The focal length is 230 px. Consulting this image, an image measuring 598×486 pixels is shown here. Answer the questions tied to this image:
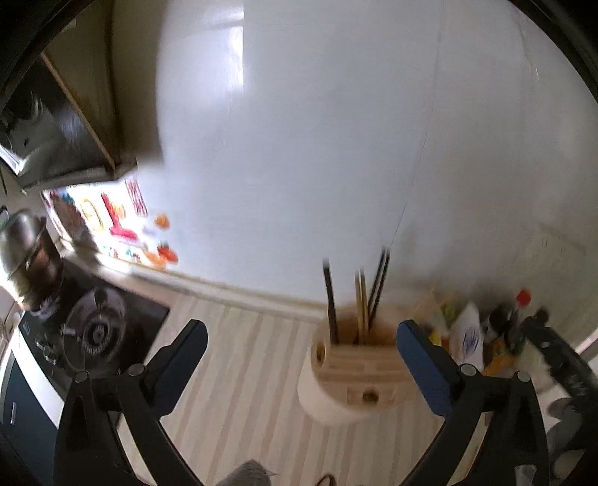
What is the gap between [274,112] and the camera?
21.5 cm

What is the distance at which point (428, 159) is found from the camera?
22.1 centimetres

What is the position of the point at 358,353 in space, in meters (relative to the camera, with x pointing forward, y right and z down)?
(0.236, 0.054, 0.113)

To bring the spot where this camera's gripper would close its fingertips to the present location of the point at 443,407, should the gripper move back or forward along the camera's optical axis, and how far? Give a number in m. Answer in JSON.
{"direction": "back", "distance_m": 0.073}

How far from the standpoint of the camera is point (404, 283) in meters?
0.369

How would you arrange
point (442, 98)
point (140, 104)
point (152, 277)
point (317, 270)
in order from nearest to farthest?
point (442, 98) → point (140, 104) → point (317, 270) → point (152, 277)

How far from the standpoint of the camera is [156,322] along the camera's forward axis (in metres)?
0.404

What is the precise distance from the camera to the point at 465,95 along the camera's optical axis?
0.157 meters

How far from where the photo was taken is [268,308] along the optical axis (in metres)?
0.457

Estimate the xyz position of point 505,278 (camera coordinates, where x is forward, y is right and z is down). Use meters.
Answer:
(0.318, 0.372, 0.048)

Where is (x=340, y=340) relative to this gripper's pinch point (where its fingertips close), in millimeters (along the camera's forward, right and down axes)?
(122, 35, 67)

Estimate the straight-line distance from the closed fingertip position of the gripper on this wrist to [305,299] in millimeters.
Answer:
313

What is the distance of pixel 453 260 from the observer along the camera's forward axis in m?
0.316

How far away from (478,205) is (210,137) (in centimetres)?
35.9

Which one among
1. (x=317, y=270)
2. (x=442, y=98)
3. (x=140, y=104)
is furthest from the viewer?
(x=317, y=270)

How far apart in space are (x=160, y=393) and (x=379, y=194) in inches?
10.96

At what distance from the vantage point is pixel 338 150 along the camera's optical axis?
23.7 centimetres

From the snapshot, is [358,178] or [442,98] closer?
[442,98]

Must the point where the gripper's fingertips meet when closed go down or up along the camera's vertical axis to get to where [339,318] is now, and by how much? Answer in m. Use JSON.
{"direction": "down", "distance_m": 0.044}

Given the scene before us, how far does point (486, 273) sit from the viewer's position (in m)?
0.320

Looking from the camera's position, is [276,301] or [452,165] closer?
[452,165]

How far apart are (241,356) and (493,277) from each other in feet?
1.623

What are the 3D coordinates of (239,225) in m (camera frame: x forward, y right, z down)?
(0.338, -0.107, -0.042)

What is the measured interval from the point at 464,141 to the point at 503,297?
1.097ft

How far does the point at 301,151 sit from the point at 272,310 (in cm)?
32.2

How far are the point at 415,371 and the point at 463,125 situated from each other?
24.7 cm
